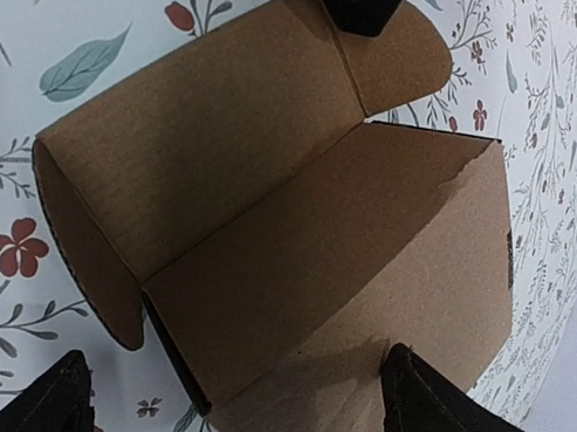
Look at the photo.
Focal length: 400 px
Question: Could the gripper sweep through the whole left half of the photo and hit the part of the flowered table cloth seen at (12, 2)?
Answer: yes

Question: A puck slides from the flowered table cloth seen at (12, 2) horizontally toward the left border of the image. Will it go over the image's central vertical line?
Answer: no

